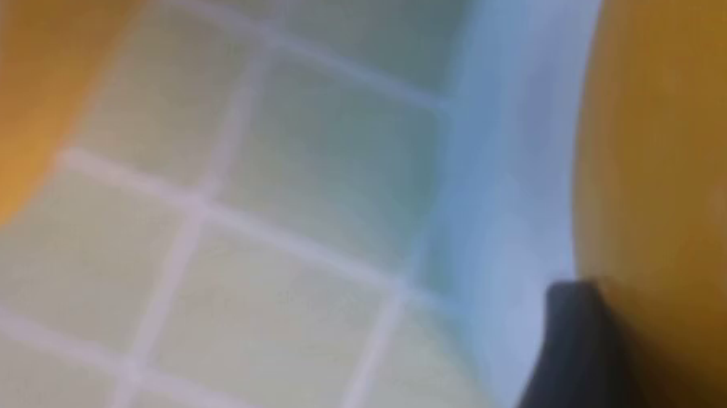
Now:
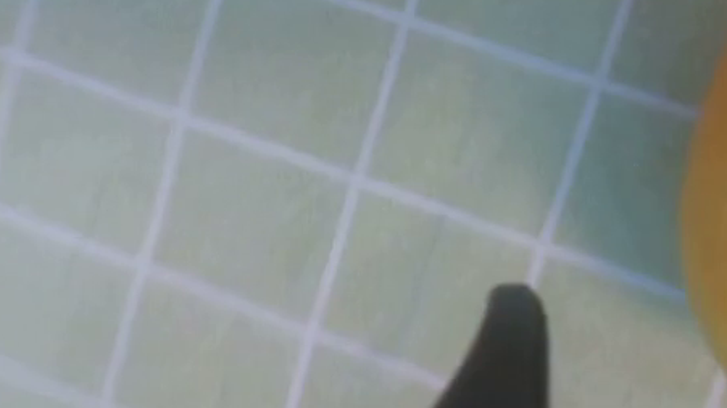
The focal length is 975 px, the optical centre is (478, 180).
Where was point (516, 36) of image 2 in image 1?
out of view
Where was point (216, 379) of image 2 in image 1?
out of view
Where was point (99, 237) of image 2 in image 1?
out of view
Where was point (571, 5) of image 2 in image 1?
out of view
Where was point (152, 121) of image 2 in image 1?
out of view
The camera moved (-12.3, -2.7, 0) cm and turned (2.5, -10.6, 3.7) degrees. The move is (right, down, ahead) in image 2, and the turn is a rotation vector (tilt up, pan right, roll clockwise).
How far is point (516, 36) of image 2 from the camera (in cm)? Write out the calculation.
Same point in image 1: out of view, so can't triangulate
Estimated depth: about 23.7 cm
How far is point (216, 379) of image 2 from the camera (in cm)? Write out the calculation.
Same point in image 1: out of view, so can't triangulate
Estimated depth: about 26.4 cm
